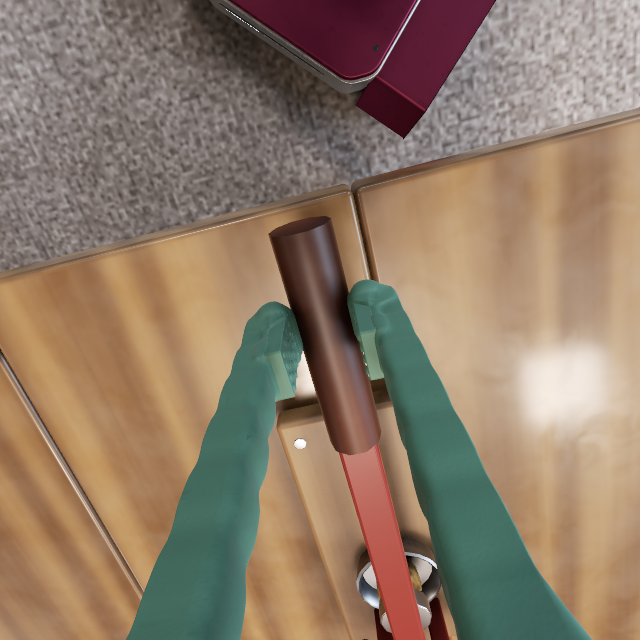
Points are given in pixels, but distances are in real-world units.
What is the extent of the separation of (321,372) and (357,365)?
0.015 meters

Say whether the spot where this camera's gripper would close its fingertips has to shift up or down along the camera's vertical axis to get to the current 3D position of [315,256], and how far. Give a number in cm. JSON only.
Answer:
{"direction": "up", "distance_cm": 2.4}

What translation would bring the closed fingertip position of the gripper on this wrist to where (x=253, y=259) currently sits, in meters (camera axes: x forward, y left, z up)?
(0.066, 0.038, 0.034)

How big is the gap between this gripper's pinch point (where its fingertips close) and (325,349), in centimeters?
1.1

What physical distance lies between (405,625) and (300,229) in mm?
233

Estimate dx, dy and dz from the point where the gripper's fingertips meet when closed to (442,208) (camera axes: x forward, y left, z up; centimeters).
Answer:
(5.5, -6.2, 5.9)

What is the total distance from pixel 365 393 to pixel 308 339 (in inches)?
1.39

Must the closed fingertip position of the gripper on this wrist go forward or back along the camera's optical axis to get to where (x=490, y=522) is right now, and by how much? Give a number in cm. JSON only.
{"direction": "back", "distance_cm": 10.8}

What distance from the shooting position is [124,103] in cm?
88.3

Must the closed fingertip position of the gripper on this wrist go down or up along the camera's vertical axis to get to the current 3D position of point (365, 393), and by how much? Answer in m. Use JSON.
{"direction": "down", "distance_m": 0.030}

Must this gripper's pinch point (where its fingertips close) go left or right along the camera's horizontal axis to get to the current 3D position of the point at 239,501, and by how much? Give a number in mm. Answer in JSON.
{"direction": "left", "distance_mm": 18}

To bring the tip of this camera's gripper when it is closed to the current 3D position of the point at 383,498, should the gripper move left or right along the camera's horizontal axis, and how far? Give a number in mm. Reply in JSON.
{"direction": "right", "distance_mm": 28}

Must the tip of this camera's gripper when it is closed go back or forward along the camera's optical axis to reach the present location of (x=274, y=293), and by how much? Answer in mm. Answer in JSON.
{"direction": "forward", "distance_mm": 73}

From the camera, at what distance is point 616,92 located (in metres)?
0.876

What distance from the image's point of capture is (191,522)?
82 mm

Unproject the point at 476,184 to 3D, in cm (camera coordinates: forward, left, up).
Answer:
(22.4, -8.0, 6.9)

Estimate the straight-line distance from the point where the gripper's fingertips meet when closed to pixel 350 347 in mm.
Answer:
14

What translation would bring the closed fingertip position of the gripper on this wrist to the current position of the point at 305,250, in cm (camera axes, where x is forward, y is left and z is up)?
(-2.0, 0.7, 2.6)

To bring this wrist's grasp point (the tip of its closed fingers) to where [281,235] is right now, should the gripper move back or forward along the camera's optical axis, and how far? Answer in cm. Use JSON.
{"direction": "back", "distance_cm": 1.9}

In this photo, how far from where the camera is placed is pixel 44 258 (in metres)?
1.006
